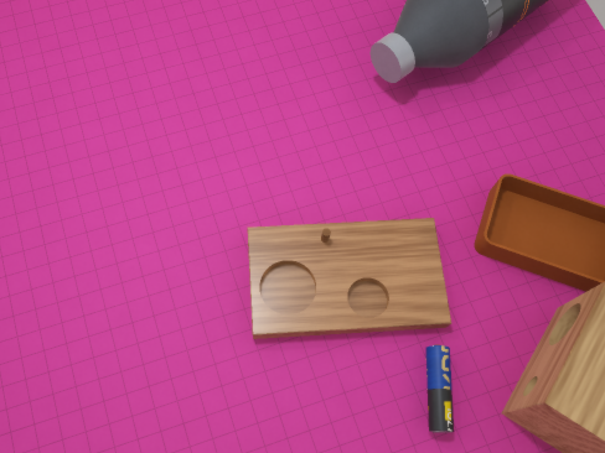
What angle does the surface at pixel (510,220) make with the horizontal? 0°
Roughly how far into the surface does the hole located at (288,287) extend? 0.7 centimetres
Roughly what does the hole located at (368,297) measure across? 2.6 centimetres
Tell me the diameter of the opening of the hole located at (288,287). 3.6 centimetres
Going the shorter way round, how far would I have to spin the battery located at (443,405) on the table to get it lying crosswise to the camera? 88°
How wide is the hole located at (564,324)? 2.9 centimetres
